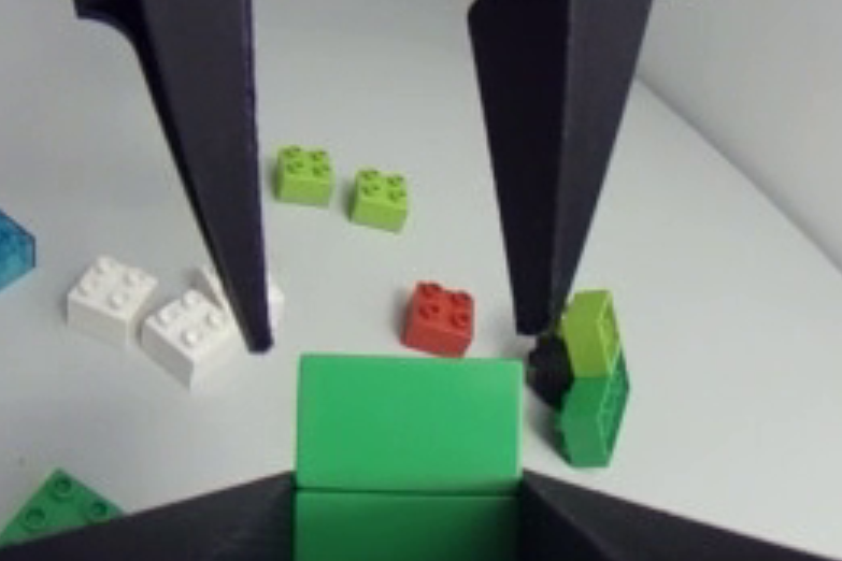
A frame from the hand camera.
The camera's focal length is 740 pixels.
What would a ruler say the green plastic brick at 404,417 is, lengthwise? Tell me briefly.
3.0 cm.
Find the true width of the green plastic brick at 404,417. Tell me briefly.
1.8 cm or so.
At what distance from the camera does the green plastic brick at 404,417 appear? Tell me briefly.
Approximately 9.9 cm.
